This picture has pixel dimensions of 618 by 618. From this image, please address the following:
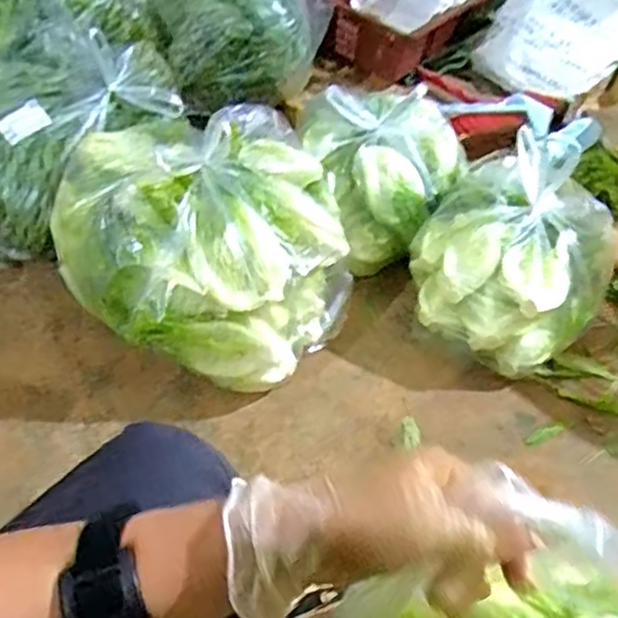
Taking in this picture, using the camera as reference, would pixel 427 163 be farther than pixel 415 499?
Yes

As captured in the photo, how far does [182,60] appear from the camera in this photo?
4.755 ft

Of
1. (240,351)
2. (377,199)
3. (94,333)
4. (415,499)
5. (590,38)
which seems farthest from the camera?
(590,38)

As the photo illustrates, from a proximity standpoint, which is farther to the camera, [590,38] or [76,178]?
[590,38]

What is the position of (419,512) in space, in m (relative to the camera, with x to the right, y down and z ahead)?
(0.050, 0.091, 0.304)

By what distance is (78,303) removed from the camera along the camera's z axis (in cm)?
104.9

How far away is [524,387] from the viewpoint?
3.471ft

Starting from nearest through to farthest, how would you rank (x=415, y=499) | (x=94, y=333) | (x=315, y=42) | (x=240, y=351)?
(x=415, y=499)
(x=240, y=351)
(x=94, y=333)
(x=315, y=42)

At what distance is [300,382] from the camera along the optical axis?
1.028m

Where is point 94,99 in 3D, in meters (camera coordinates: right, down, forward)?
(-0.353, -0.345, 1.132)

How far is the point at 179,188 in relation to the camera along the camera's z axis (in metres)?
0.904

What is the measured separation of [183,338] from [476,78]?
1.318 metres

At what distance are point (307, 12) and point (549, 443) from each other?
3.478 ft

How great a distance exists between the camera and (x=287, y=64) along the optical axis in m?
1.511

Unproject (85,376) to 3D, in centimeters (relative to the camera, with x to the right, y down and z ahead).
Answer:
(-33.0, 10.0, 101.0)

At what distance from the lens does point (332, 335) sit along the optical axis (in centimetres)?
109.2

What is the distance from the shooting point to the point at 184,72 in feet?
4.841

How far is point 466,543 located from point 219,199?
2.260 feet

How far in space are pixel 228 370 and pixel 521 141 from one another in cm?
59.3

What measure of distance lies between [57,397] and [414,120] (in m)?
0.736

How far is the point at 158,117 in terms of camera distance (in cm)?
116.9

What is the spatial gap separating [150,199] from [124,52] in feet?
1.466
